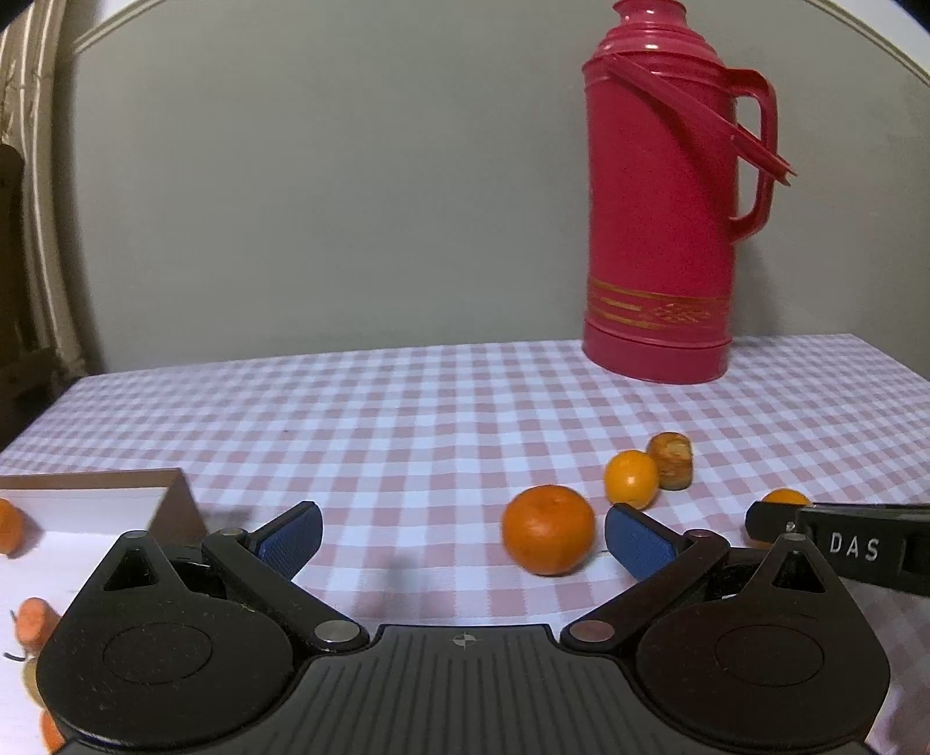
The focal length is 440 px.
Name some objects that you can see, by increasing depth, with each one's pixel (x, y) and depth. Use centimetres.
1. orange fruit: [783, 495], 16.5 cm
2. orange fruit: [547, 530], 16.9 cm
3. orange fruit: [632, 478], 20.6 cm
4. brown nut: [672, 453], 22.2 cm
5. red thermos: [685, 164], 26.8 cm

